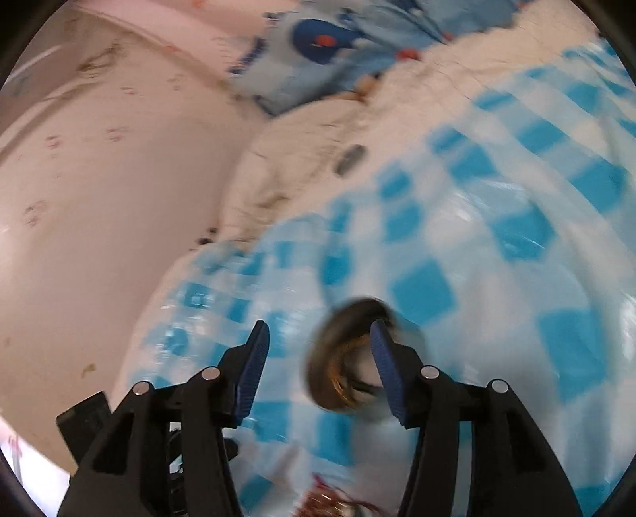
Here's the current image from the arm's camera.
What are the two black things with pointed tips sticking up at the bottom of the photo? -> They are the jaws of a gripper.
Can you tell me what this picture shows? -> A black gripper is held over a blue and white checkered sheet with a round, dark metallic object on it, with cream fabric, a blue patterned cloth and a pale wall behind.
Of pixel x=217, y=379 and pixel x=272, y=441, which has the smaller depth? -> Should be pixel x=217, y=379.
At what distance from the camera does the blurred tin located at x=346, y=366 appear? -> The blurred tin located at x=346, y=366 sits about 21.2 centimeters away.
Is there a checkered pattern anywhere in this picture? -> Yes, there is.
